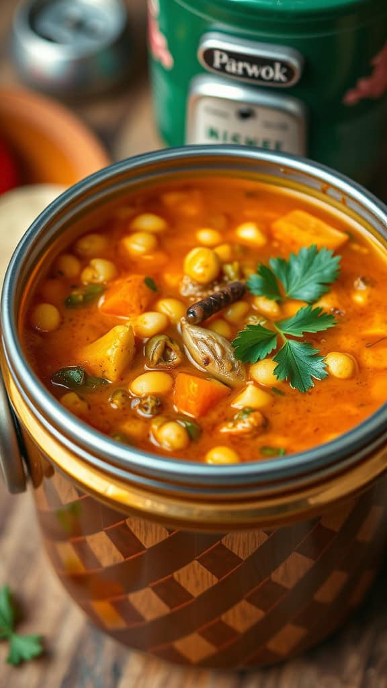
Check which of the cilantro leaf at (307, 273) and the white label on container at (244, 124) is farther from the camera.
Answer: I'd go with the white label on container.
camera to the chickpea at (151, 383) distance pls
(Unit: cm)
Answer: 35.2 cm from the camera.
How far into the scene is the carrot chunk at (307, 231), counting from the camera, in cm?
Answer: 39.4 cm from the camera.
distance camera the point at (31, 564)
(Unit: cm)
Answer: 43.2 cm from the camera.
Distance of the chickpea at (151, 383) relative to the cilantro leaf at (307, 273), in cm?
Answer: Just about 6.0 cm.
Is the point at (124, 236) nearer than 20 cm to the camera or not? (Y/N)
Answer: N
